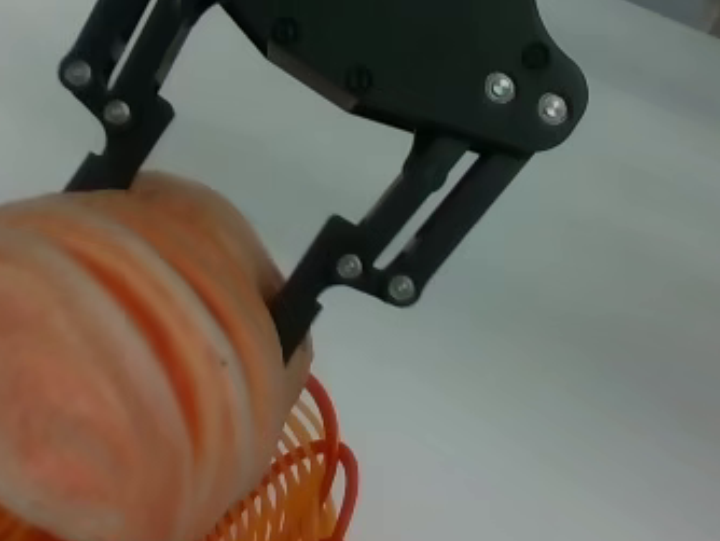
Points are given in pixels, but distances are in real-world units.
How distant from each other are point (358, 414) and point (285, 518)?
0.095 metres

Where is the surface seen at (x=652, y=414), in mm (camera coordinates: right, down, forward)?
(94, 46, 439)

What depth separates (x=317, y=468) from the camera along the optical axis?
0.989ft

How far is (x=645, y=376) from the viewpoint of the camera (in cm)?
45.6

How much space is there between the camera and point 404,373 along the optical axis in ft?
1.357

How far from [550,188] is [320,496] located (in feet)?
0.941

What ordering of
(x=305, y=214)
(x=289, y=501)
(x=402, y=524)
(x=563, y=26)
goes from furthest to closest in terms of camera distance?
(x=563, y=26) > (x=305, y=214) > (x=402, y=524) > (x=289, y=501)

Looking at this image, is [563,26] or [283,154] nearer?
[283,154]

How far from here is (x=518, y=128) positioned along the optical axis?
0.639 feet

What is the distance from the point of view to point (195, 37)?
570 mm

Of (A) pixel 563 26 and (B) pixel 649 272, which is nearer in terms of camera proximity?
(B) pixel 649 272

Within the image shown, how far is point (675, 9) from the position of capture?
83.5cm

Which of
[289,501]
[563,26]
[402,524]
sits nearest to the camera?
[289,501]

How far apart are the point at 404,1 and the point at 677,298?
0.342 meters

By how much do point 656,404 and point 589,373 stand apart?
0.023m

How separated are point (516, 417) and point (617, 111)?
0.907 feet

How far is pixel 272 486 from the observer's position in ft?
1.015

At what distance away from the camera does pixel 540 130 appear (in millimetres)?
195

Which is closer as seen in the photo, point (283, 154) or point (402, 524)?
point (402, 524)

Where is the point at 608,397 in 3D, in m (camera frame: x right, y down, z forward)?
(0.080, 0.041, 0.438)

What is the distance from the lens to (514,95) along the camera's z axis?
19.4 centimetres

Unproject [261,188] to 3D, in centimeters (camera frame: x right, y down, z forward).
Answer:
(-3.6, -3.0, 47.9)

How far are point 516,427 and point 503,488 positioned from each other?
0.030 metres
